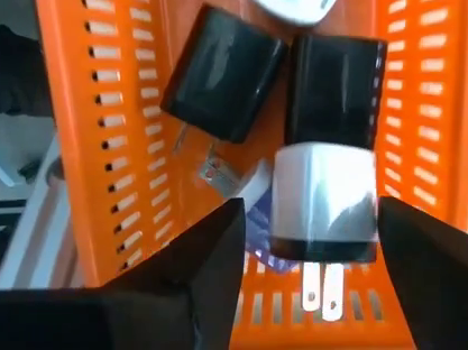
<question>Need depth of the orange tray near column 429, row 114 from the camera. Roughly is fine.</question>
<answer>0.12 m</answer>
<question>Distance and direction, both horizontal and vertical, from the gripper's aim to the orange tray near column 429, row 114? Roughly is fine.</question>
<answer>right by 0.03 m, up by 0.03 m</answer>
